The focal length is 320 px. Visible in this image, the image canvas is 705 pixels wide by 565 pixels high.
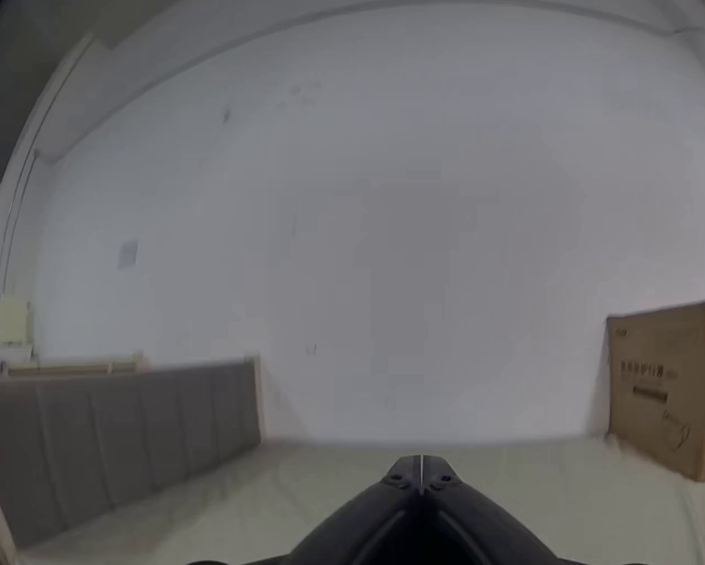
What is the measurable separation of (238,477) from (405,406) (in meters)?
0.69

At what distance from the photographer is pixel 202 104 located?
1.93 metres

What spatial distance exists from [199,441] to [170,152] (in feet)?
6.15

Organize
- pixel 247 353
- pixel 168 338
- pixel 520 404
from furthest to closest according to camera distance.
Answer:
pixel 168 338
pixel 247 353
pixel 520 404

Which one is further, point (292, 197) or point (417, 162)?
point (292, 197)

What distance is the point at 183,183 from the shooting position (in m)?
1.78

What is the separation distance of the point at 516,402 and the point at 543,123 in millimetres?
1309

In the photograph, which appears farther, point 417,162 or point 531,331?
point 417,162

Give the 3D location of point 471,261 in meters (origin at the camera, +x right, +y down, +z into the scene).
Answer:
(0.471, -0.092, 1.207)

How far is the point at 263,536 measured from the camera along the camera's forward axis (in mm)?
515

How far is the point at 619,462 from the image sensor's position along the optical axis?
0.60 meters

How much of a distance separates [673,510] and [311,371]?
133.6 cm

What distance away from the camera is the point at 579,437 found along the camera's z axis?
0.89m

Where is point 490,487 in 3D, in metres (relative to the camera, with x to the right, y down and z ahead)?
(0.346, 0.545, 0.661)

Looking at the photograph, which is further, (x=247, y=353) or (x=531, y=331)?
(x=247, y=353)

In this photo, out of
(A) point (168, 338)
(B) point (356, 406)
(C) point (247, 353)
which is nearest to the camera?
(B) point (356, 406)

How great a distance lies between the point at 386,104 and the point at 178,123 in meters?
1.54

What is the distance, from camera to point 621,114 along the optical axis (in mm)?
1105

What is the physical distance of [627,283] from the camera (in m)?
0.98

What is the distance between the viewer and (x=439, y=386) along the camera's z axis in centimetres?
115.6

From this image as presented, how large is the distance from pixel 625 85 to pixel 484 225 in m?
1.35

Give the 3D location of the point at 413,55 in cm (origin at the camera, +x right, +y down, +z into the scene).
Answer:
(26.5, -130.5, 151.0)

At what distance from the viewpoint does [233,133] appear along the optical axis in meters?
1.74
